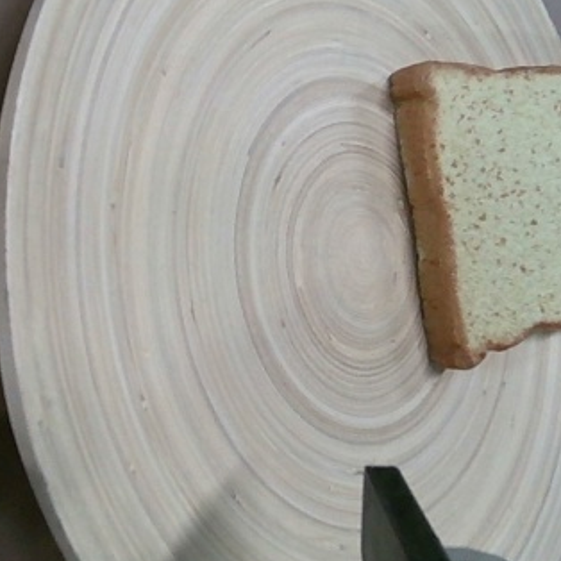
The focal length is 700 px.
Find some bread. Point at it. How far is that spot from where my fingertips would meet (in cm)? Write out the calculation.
Where the fingertips would meet: pixel (162, 480), depth ≈ 16.4 cm
Bread: pixel (531, 165), depth ≈ 27.7 cm
Forward = object depth - fingertip depth = 27.7 - 16.4 = 11.3 cm
Right of the fingertips ≈ 14.1 cm
Down from the fingertips ≈ -8.4 cm
Total distance = sqrt(forward^2 + right^2 + down^2) = sqrt(11.3^2 + 14.1^2 + (-8.4)^2) = 19.9 cm
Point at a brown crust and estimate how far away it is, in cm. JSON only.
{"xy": [411, 90], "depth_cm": 26.0}
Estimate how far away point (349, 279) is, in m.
0.246
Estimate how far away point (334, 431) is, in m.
0.227
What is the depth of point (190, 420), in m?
0.183
